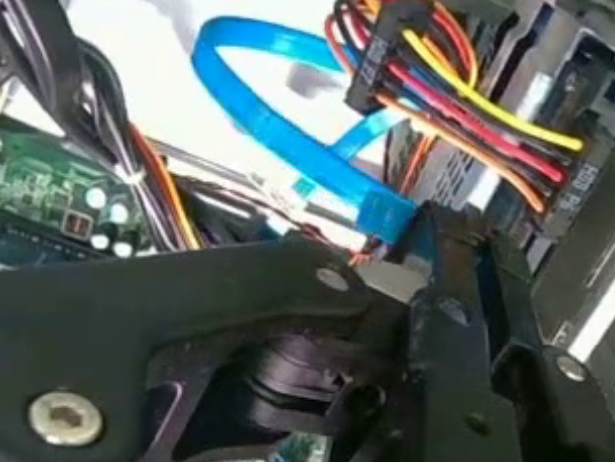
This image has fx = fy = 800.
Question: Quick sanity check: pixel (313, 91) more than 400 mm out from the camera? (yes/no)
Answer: No

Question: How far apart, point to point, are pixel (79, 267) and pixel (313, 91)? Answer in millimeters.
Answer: 242

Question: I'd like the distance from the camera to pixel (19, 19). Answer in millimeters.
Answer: 196

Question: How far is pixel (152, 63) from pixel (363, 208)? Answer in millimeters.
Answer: 194

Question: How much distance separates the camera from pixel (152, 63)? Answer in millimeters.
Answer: 325

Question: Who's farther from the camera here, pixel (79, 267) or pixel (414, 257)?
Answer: pixel (414, 257)

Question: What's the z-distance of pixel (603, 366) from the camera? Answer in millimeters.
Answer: 284

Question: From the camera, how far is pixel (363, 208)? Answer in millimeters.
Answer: 153

